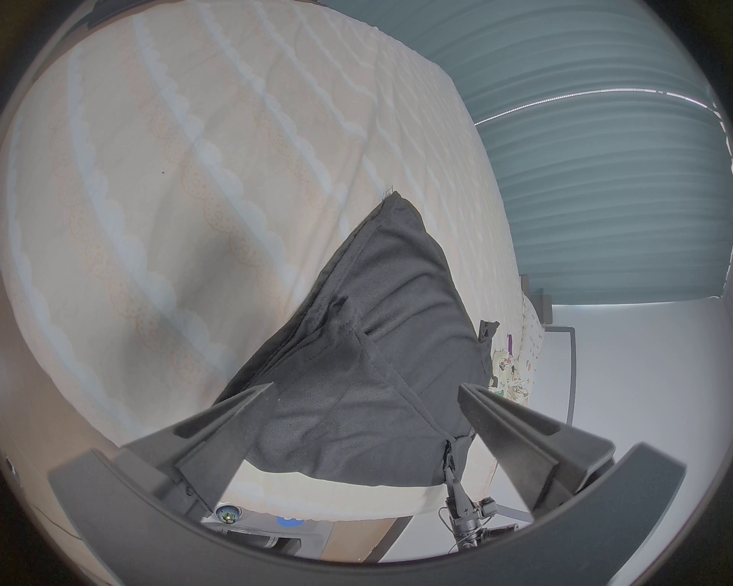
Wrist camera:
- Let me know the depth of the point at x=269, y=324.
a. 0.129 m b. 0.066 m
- a.
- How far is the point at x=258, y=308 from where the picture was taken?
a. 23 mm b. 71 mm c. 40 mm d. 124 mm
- d.
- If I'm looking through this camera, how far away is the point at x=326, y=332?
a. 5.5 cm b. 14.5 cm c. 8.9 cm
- b.
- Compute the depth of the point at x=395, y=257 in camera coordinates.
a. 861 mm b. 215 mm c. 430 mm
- b.
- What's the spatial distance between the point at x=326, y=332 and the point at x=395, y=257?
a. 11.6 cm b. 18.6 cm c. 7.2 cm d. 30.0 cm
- a.
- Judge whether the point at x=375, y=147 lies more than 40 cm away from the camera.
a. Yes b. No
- b.
